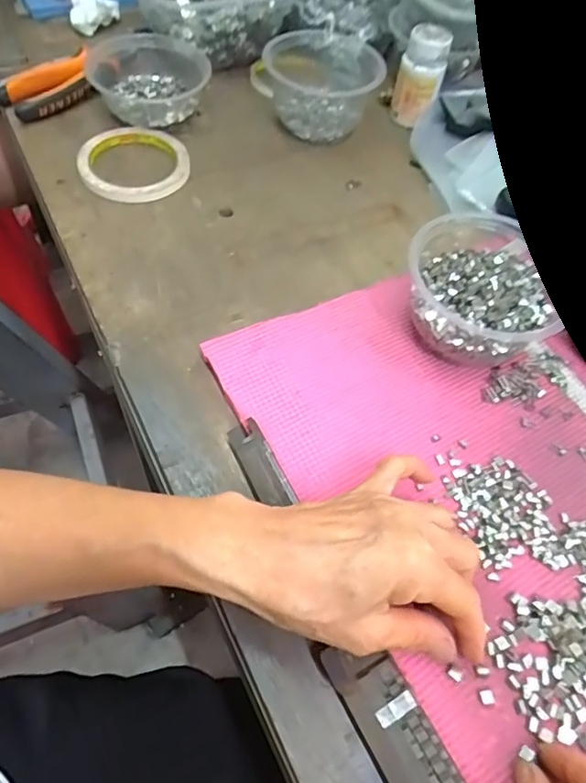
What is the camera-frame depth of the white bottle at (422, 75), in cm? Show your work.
Edges: (434, 23), (408, 127)
True span across the view ≈ 10.9 cm
Span in the image = √((434 - 408)² + (127 - 23)²) = 107 px
Focal length ≈ 550 px
Distance = focal length · true span / span in the image = 550 · 10.9 / 107 = 56.0 cm
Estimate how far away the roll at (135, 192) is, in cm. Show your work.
Edges: (76, 165), (190, 165)
True span across the view ≈ 10.5 cm
Span in the image = 190 - 76 = 114 px
Distance = focal length · true span / span in the image = 550 · 10.5 / 114 = 50.7 cm
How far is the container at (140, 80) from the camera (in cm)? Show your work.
Edges: (85, 71), (212, 71)
True span across the view ≈ 12.8 cm
Span in the image = 212 - 85 = 127 px
Distance = focal length · true span / span in the image = 550 · 12.8 / 127 = 55.4 cm
